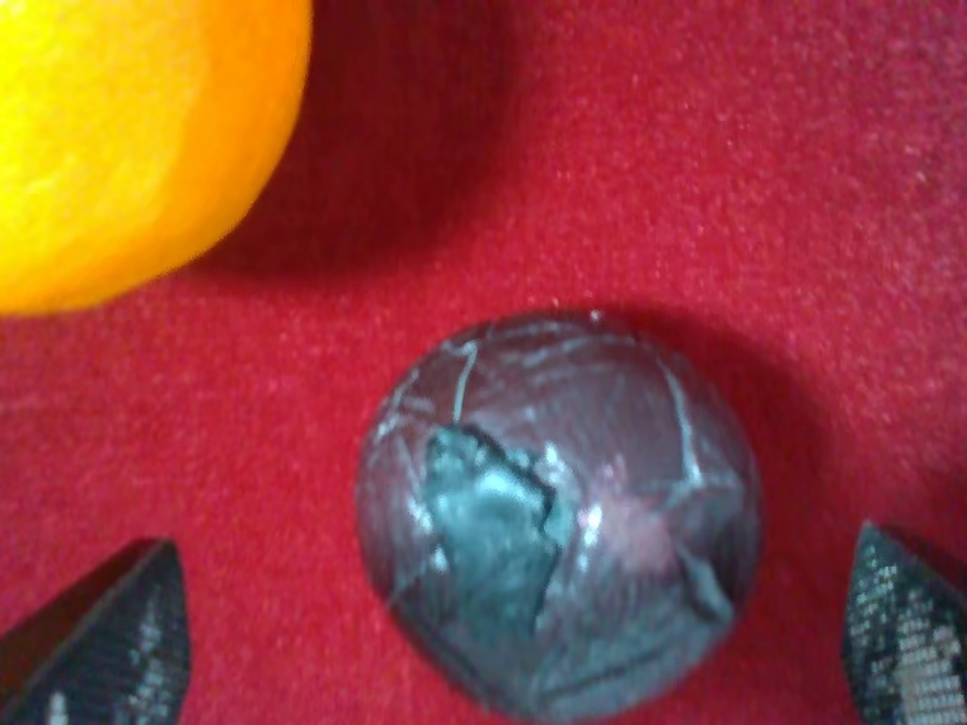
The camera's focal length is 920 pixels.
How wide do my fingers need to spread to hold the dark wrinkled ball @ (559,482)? about 5.6 cm
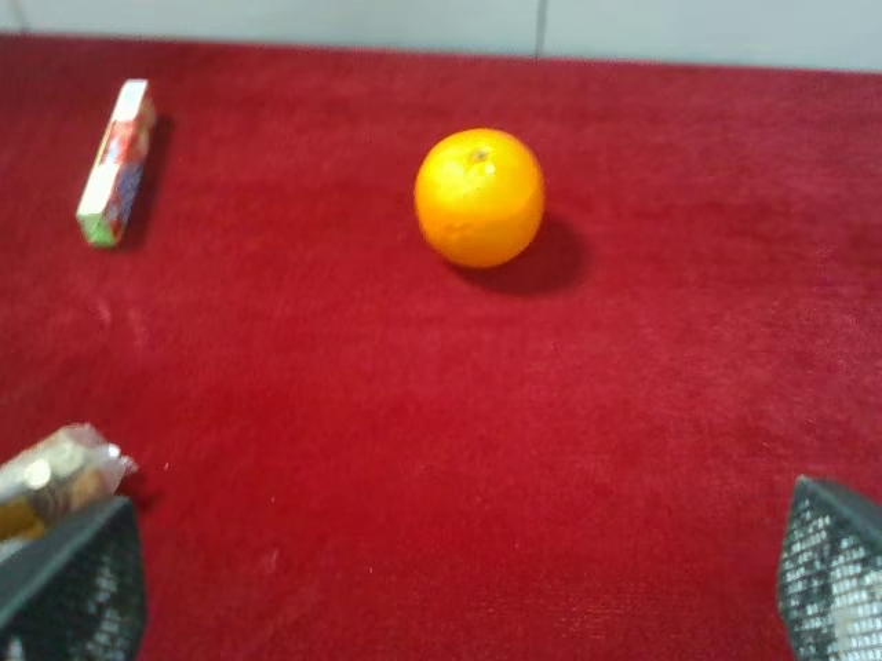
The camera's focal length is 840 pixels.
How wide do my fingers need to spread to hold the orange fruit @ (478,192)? about 7.2 cm
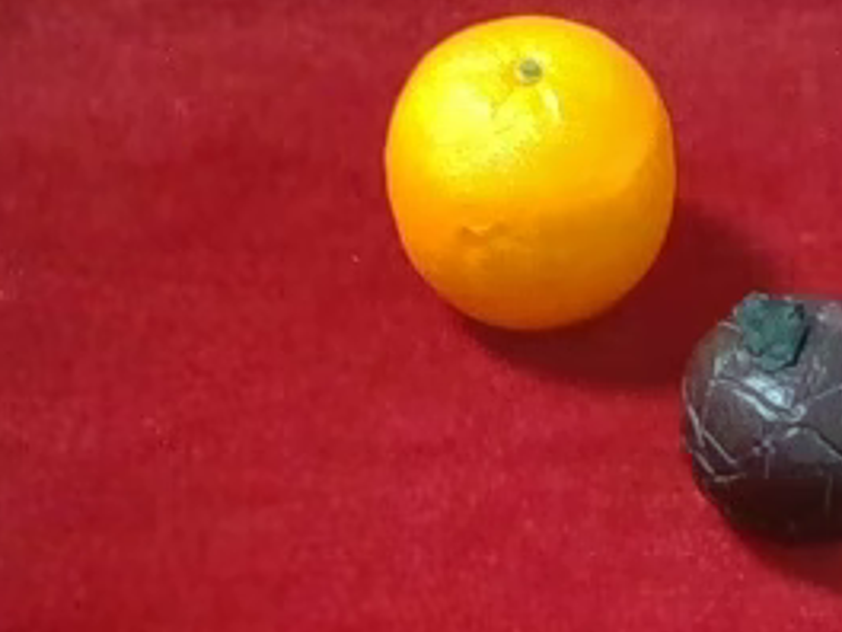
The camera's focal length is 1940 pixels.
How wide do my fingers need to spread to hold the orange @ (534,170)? about 7.1 cm
